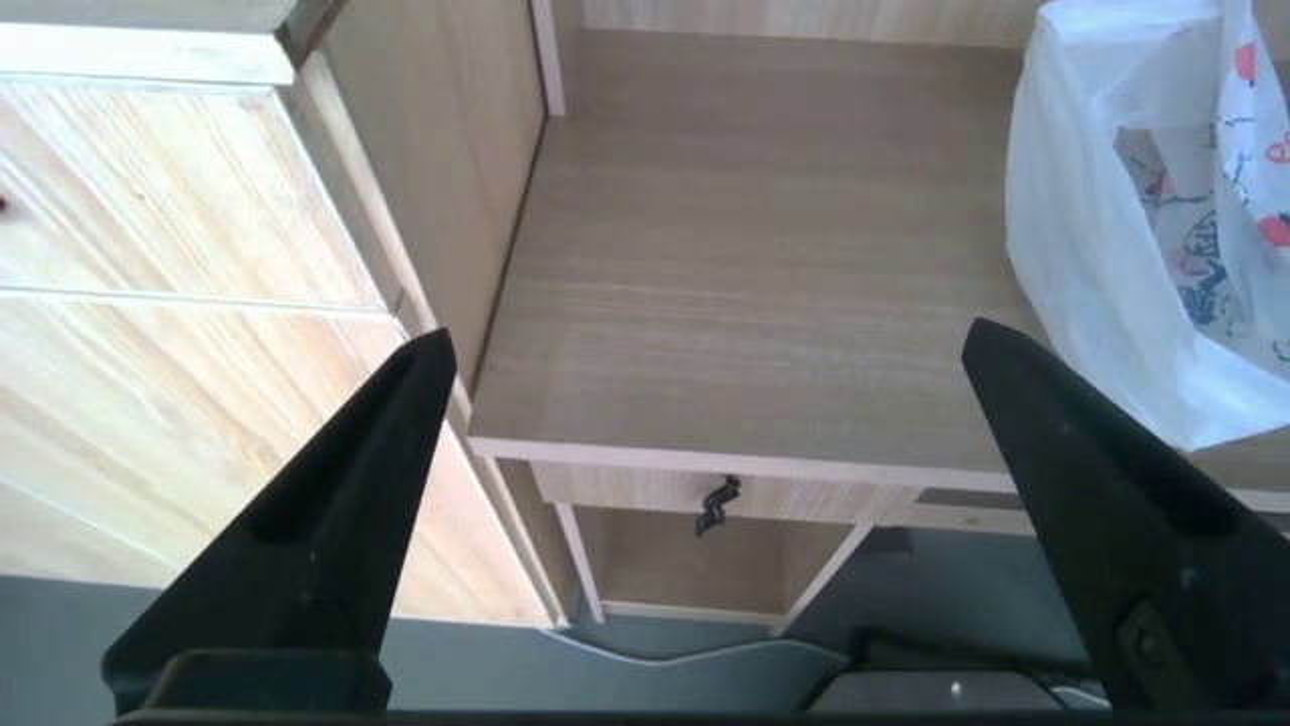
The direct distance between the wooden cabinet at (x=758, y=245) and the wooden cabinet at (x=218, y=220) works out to 362 mm.
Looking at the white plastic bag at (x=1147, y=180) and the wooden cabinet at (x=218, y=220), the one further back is the white plastic bag.
